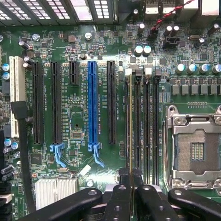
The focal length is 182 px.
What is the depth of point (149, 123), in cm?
20.2
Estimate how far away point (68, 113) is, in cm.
20.4
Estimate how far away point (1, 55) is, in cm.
20.3
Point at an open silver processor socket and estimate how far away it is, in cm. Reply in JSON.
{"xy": [198, 149], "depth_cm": 20.3}
